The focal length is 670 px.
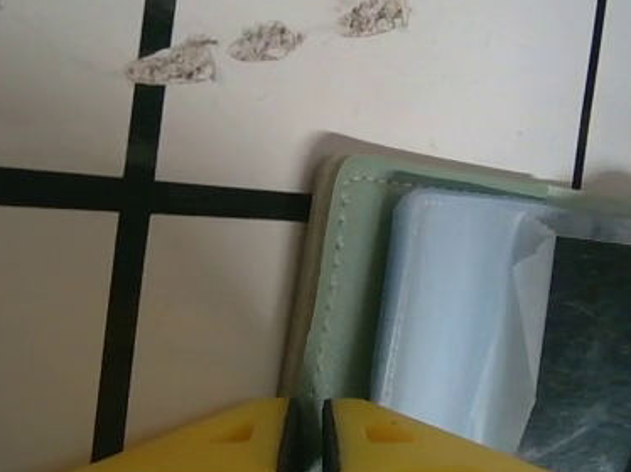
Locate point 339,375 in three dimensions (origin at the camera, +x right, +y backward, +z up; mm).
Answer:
(4, -99, -20)

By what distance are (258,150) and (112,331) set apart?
0.029 meters

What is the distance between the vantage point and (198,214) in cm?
8.2

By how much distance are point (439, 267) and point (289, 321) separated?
25 millimetres

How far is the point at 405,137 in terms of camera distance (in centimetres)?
10.5

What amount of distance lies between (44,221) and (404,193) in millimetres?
52

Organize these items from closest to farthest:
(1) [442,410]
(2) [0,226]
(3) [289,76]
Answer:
(2) [0,226] → (3) [289,76] → (1) [442,410]

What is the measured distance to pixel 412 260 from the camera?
0.100 metres

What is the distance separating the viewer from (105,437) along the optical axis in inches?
3.13

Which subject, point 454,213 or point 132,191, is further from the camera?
point 454,213

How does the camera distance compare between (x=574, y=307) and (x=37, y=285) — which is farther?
(x=574, y=307)

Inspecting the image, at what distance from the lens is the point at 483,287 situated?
0.362ft

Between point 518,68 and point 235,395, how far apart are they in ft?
0.253

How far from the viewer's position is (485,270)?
0.361 ft

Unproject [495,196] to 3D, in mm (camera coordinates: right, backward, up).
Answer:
(30, -113, 7)

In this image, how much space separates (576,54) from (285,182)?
0.077 meters

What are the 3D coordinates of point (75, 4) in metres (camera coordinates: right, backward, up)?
(-0.025, -0.068, 0.024)

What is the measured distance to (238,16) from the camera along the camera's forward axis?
81 mm

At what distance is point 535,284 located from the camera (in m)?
0.116

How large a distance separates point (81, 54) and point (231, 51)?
0.019 meters

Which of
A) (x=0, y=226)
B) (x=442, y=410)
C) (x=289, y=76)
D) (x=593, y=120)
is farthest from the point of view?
(x=593, y=120)

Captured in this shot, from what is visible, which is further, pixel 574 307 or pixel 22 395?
pixel 574 307

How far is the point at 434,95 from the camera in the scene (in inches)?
4.24
